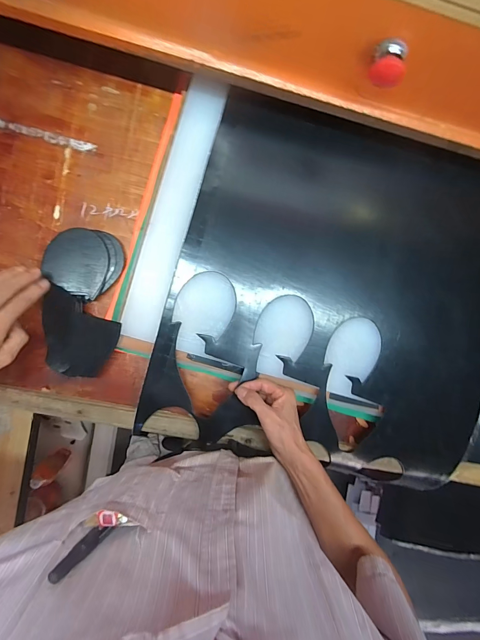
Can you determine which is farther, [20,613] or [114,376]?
[114,376]

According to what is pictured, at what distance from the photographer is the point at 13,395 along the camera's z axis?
510 millimetres

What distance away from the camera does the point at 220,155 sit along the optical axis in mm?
497

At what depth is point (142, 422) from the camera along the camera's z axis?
20.53 inches

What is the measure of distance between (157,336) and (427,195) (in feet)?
1.625

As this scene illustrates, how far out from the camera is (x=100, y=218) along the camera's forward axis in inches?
20.93

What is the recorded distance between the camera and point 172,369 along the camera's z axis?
50.3 cm

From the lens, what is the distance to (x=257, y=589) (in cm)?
23.8

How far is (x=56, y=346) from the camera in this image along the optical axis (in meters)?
0.509

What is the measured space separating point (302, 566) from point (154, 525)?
0.448 feet

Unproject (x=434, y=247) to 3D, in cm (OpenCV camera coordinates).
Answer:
(33.8, -12.6, 54.2)

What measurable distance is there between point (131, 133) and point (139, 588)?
1.926 feet

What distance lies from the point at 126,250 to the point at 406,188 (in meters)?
0.467

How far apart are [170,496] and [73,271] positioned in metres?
0.358

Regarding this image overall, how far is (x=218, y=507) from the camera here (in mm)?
314

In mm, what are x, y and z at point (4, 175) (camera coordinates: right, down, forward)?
(-367, -226, 517)

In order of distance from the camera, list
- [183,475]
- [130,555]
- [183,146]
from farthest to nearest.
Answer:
[183,146] > [183,475] > [130,555]

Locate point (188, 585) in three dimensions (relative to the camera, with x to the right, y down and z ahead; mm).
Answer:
(-37, 190, 234)

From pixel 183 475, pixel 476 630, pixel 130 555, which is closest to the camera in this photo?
pixel 130 555

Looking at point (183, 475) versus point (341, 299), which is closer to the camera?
point (183, 475)

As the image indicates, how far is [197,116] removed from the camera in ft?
1.613

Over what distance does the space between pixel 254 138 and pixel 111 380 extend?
0.450 metres
